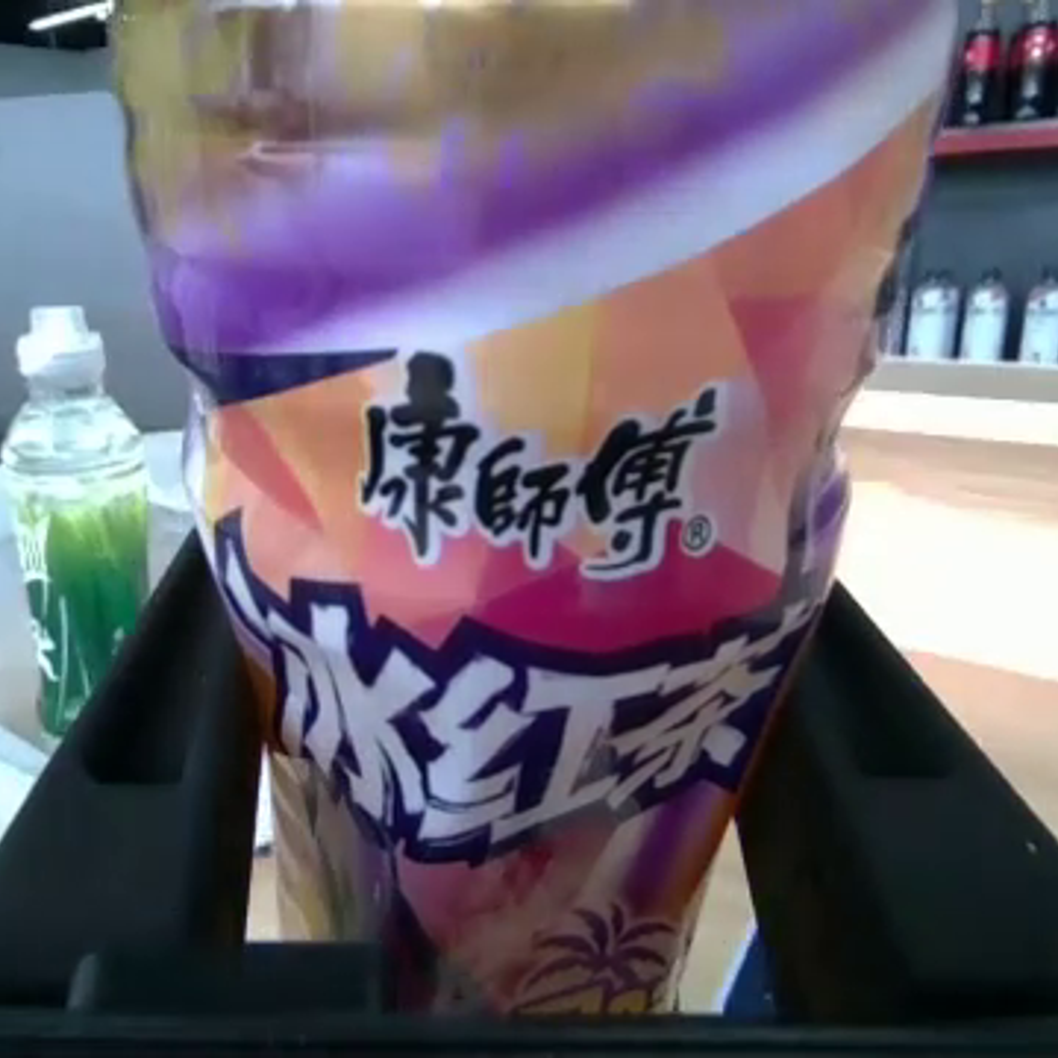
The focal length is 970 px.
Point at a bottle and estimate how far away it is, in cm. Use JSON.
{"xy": [74, 442], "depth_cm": 42.4}
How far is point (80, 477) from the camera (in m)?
0.429
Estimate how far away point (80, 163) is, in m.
0.784
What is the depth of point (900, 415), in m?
0.570
